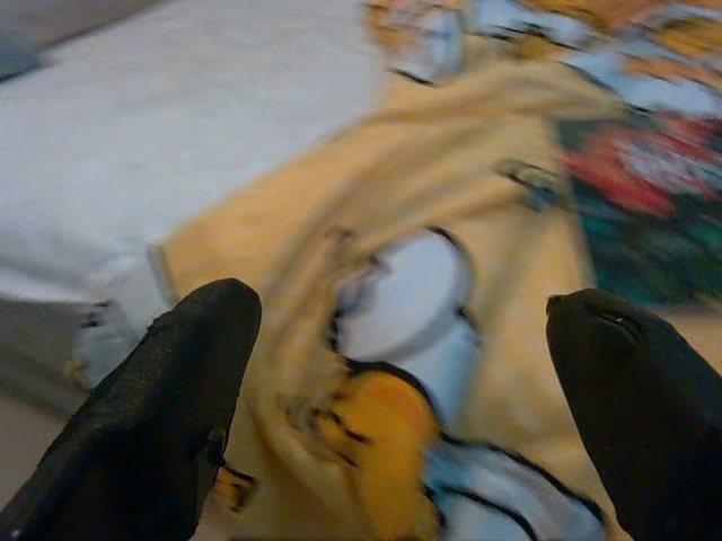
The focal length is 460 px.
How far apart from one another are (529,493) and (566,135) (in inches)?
10.85

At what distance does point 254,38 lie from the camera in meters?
0.890

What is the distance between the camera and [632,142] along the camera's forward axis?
367 mm

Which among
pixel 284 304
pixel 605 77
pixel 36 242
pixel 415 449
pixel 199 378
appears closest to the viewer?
pixel 199 378

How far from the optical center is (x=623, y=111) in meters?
0.404

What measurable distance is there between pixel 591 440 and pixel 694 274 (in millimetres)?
254

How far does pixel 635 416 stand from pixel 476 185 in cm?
28.1

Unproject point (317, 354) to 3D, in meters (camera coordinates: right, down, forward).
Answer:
(-0.033, 0.058, 0.320)

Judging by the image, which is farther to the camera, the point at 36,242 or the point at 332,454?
the point at 36,242

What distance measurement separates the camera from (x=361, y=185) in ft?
1.147

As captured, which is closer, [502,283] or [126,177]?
[502,283]

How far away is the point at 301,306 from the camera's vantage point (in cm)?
32.8

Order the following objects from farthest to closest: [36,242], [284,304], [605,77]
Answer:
[36,242] > [605,77] > [284,304]

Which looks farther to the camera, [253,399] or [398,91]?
[398,91]

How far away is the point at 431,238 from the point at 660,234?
6.00 inches

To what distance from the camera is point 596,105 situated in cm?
40.1

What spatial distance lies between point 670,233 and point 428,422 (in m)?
0.206

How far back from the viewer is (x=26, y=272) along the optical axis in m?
0.513

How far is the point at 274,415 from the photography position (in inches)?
13.63

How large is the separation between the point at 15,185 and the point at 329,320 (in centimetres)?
51.7

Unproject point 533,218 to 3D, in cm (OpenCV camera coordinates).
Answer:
(12.0, -3.9, 32.4)

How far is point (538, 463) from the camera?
26.5 cm

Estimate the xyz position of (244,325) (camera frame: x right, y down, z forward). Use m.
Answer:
(-0.025, 0.011, 0.096)
